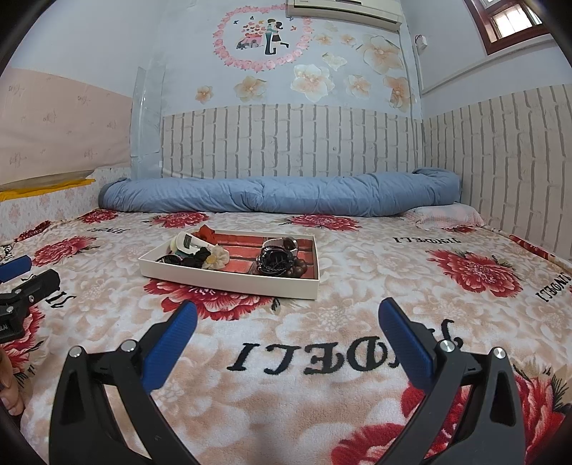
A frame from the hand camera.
If I drew a straight line from pixel <178, 194> to pixel <327, 312>, how long would it be? Answer in cm.
~92.7 centimetres
If I drew a straight line from pixel <274, 142> to pixel <343, 235>, how long would it be? Answer in cm.
~91.1 centimetres
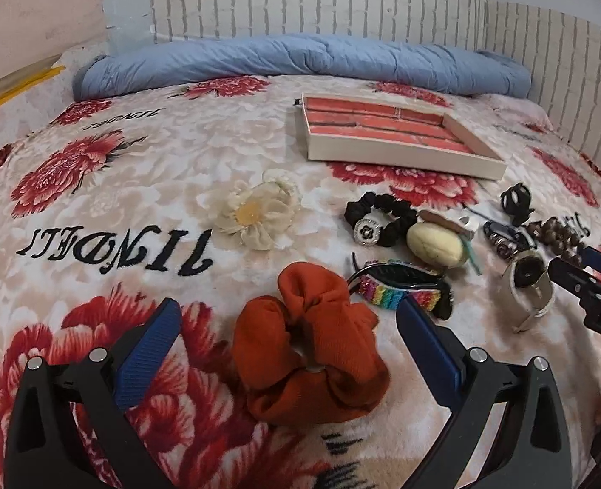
If I drew a straight line from pixel <367, 163> to pixel <318, 135>, how long would it be? Answer in cm.
~7.9 centimetres
If I drew a straight line from pixel <335, 324> to pixel <327, 352>, how long would it be? Answer in cm.
~1.2 centimetres
